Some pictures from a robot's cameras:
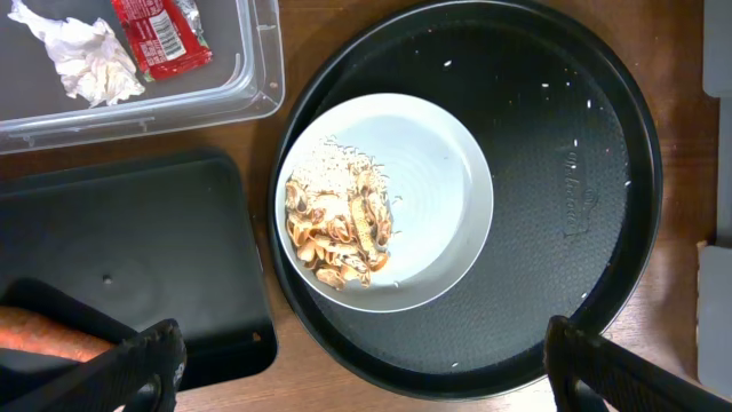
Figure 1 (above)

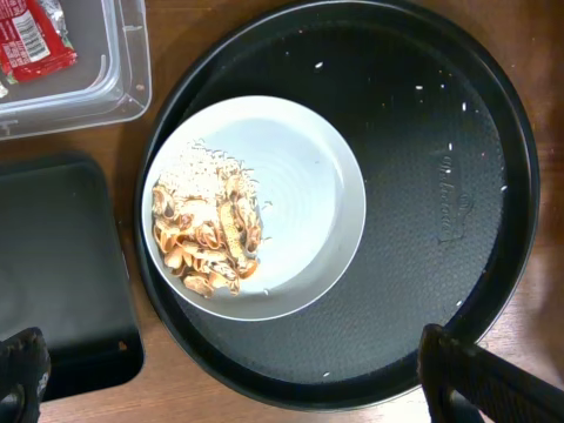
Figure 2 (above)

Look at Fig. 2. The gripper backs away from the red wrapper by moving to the right.
